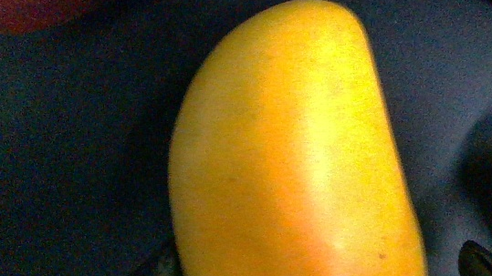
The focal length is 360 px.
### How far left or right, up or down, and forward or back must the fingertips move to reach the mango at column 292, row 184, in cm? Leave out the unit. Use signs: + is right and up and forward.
(-0.8, 3.2, -1.7)

